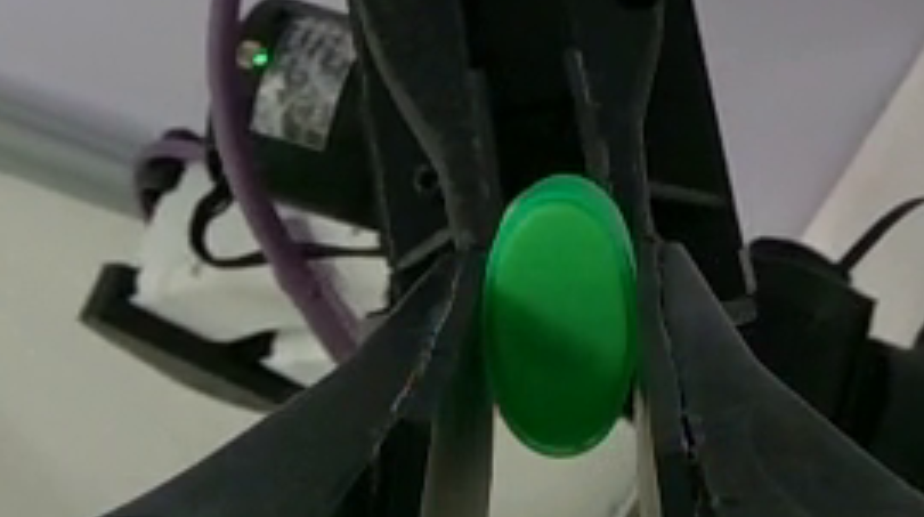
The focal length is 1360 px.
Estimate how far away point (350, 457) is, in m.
0.09
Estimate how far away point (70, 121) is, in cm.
80.5
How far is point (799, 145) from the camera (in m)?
0.81
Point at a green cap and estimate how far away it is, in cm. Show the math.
Location: (559, 303)
Opposite edges: (561, 176), (561, 453)
Apparent span = 453 - 176 = 277 px
Real span ≈ 2.8 cm
Depth = focal length * real span / apparent span = 1360 * 2.8 / 277 = 13.7 cm
